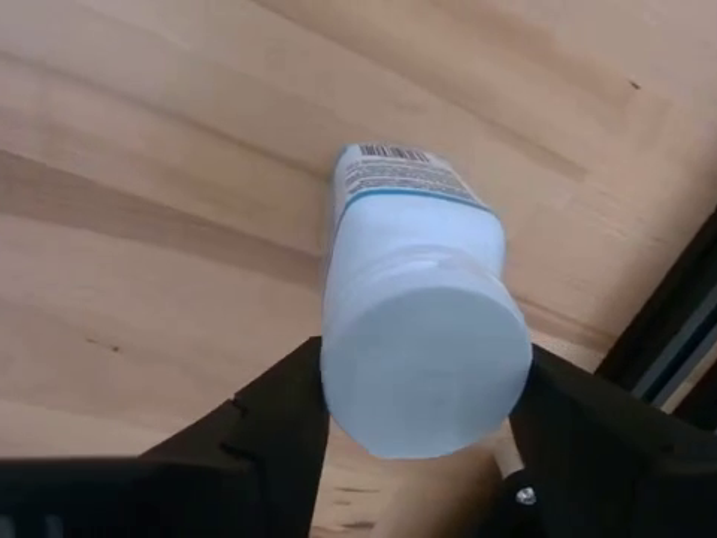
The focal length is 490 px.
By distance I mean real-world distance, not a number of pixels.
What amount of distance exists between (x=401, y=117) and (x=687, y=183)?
0.109 meters

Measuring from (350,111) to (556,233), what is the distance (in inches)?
3.39

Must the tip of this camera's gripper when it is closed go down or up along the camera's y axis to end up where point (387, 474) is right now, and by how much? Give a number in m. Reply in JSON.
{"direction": "down", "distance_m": 0.074}

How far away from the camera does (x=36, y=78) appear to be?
0.136 meters

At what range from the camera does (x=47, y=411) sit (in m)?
0.184

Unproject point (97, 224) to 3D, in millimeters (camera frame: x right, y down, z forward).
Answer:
(-82, -14, 155)

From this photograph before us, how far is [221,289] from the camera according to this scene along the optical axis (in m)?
0.169

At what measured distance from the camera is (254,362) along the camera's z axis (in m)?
0.184

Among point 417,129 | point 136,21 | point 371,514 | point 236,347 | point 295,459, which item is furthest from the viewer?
point 371,514

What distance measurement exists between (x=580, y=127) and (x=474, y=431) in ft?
0.370

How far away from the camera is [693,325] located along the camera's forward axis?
0.176 m

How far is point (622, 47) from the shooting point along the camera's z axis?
14.7 cm

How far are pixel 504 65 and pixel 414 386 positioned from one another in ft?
0.353

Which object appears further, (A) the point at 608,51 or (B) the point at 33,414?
(B) the point at 33,414

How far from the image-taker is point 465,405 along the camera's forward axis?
0.091m

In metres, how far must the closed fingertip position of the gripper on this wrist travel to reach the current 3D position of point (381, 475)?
0.132

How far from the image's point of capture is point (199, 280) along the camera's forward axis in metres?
0.167

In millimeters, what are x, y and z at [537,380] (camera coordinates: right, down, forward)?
(32, 20, 85)

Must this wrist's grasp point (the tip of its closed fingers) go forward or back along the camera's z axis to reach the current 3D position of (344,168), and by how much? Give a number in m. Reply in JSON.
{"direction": "forward", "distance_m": 0.028}

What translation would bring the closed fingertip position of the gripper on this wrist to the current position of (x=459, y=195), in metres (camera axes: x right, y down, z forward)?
(0.008, -0.036, -0.002)

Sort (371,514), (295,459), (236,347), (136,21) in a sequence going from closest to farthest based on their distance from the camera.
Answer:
1. (295,459)
2. (136,21)
3. (236,347)
4. (371,514)

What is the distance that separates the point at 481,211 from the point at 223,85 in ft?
0.280

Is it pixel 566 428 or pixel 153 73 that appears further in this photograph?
pixel 153 73

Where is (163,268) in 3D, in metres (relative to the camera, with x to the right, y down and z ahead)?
(-0.065, 0.000, 0.164)

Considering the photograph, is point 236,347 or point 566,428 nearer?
point 566,428

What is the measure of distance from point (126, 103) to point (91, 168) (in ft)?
0.074

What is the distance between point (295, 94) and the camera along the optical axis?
144 millimetres
